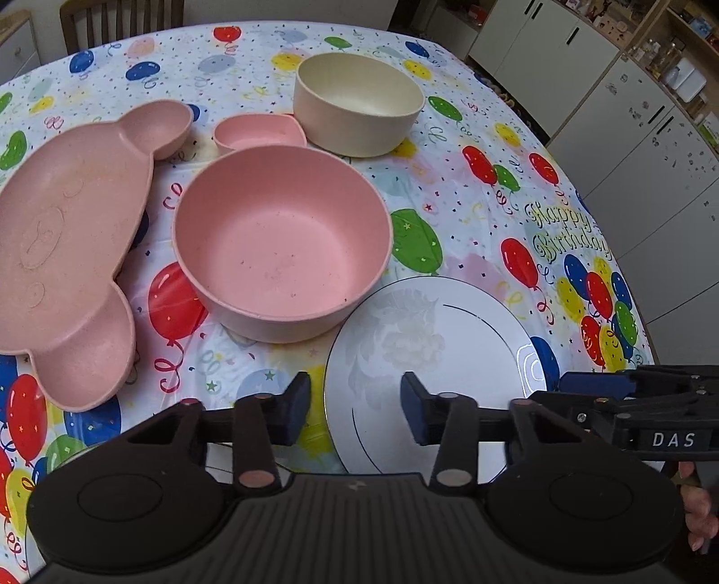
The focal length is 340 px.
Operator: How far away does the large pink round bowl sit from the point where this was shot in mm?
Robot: 215
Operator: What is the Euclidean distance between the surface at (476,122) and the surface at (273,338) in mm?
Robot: 370
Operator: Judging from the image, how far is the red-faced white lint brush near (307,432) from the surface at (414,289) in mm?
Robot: No red-faced white lint brush in this image
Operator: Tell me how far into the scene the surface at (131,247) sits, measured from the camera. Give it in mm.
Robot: 187
